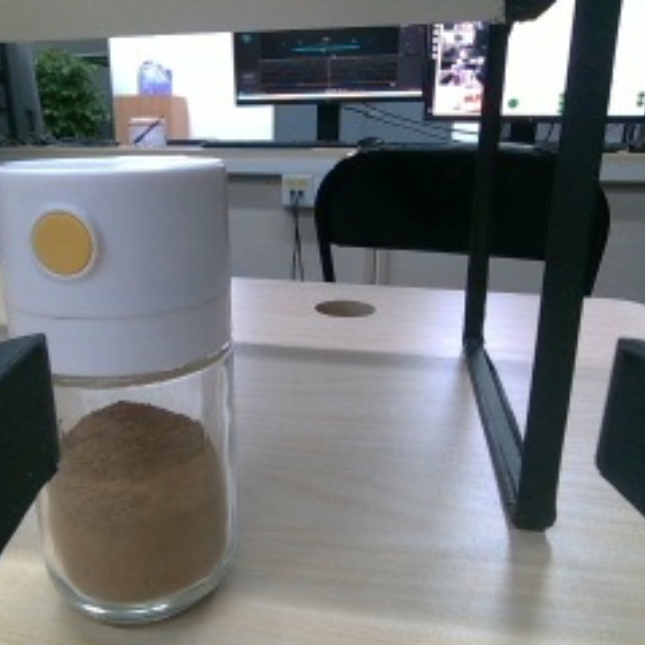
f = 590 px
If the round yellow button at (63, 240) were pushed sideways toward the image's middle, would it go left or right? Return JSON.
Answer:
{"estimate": "right"}
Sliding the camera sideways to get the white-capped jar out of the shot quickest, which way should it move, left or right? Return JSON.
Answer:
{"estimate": "right"}
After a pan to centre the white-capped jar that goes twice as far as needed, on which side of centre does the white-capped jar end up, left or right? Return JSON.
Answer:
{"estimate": "right"}
